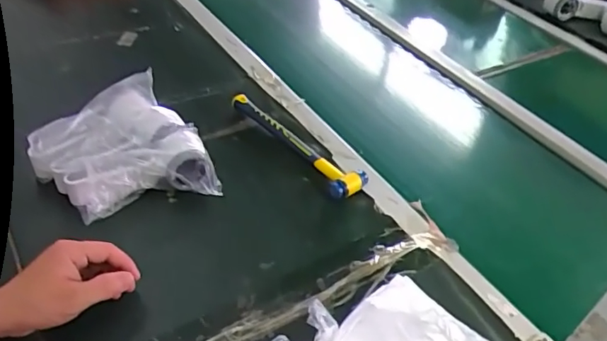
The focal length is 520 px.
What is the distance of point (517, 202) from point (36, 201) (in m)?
0.760

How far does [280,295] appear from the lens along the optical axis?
0.554 m

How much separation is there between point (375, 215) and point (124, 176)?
308 millimetres

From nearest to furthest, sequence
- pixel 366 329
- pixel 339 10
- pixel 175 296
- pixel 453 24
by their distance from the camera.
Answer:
1. pixel 366 329
2. pixel 175 296
3. pixel 453 24
4. pixel 339 10

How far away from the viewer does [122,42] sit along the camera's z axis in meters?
0.907

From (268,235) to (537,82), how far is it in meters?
1.206

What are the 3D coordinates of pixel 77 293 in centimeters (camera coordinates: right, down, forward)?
(-20.6, 11.2, 47.1)

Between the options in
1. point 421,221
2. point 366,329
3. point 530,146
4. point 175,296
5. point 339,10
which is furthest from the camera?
point 339,10

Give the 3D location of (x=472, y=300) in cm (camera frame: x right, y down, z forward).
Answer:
(18.2, 14.0, 55.7)

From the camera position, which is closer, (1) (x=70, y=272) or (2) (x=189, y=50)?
(1) (x=70, y=272)

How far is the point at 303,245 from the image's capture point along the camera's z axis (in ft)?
1.985

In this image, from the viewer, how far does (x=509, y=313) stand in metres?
0.565

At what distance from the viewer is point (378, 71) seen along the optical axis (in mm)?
2773

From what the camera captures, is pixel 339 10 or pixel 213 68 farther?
pixel 339 10

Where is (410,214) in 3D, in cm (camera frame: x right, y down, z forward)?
(13.6, 5.6, 65.5)

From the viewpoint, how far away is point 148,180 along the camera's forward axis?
619 mm

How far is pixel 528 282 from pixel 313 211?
1.601 feet

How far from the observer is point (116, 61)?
0.891 meters

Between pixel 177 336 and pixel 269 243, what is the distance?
152 millimetres

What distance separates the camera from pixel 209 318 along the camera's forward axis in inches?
20.54

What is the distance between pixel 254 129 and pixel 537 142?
459mm

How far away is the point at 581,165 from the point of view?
0.807 meters

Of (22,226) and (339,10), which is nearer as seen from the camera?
(22,226)
